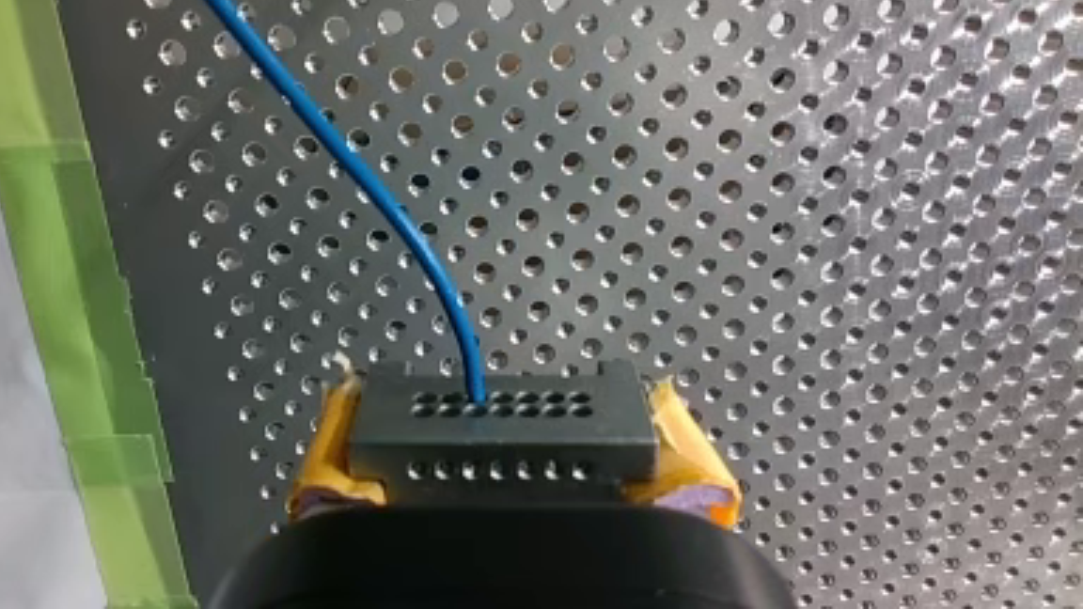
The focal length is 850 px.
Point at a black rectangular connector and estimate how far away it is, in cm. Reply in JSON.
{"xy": [548, 446], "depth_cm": 11.8}
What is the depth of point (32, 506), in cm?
38.4
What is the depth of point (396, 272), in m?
0.34
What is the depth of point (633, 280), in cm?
34.7
